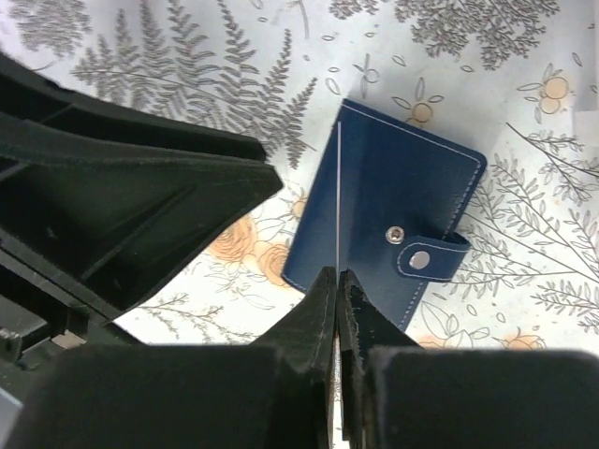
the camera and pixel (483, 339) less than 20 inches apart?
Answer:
Yes.
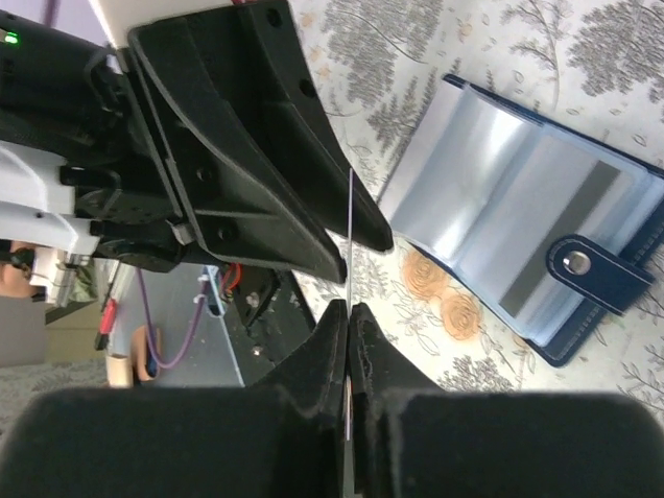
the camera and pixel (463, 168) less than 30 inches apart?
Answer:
Yes.
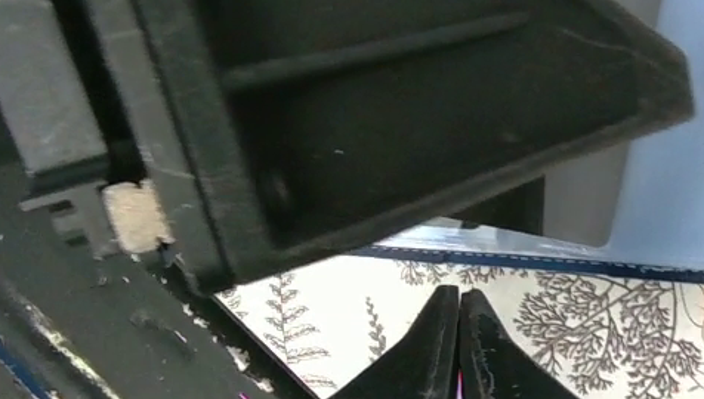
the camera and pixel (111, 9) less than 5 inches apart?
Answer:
Yes.
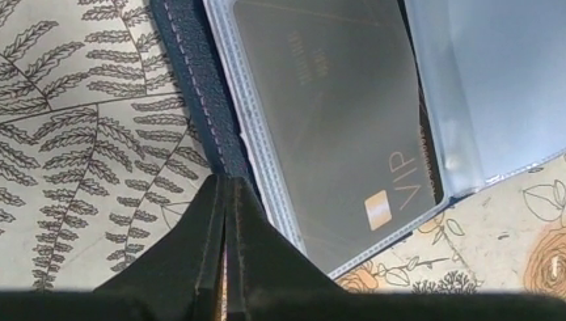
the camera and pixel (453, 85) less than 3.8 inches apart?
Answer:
No.
